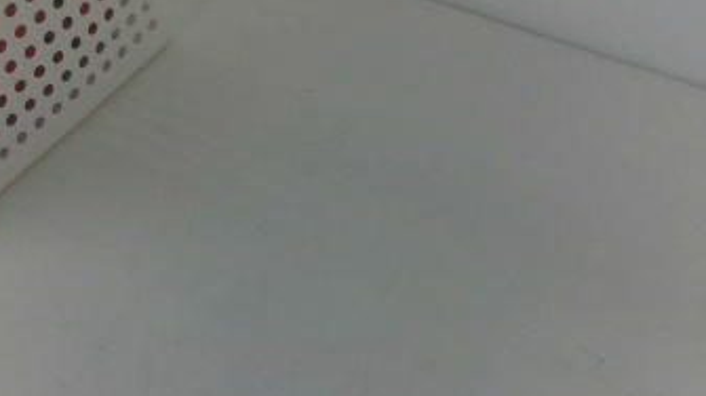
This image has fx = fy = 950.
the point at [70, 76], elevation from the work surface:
40 millimetres
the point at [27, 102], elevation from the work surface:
47 millimetres
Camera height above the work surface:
444 millimetres
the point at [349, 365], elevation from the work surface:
0 millimetres
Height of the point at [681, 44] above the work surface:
31 millimetres
